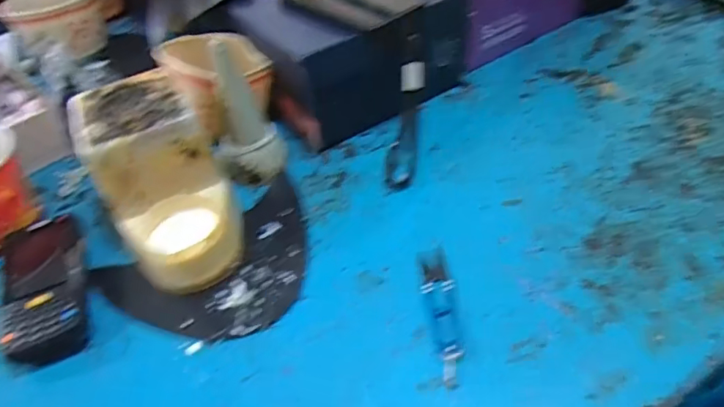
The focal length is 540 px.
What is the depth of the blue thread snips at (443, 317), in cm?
41.9
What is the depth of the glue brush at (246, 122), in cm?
52.7
